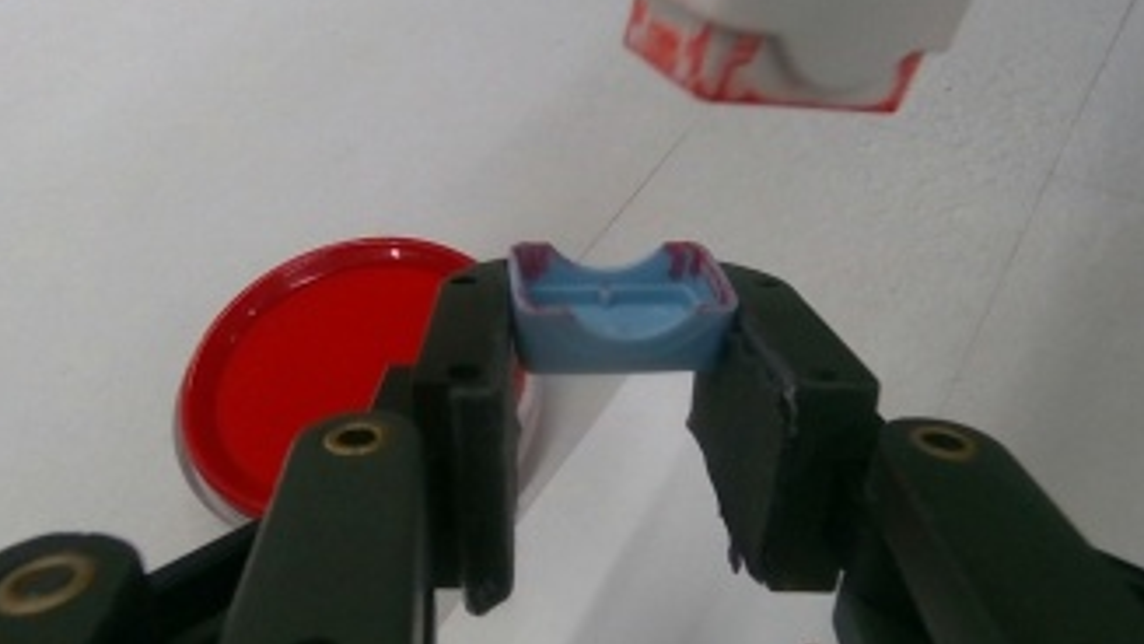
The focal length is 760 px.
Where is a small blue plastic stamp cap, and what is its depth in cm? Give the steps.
Position in the image: (620, 306)
Endpoints: (516, 308), (736, 308)
Span in pixels = 736 - 516 = 220 px
Actual span ≈ 2.3 cm
Depth = focal length · actual span / span in pixels = 760 · 2.3 / 220 = 7.9 cm
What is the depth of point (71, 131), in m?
0.250
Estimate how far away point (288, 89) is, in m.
0.253
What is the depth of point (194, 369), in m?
0.166
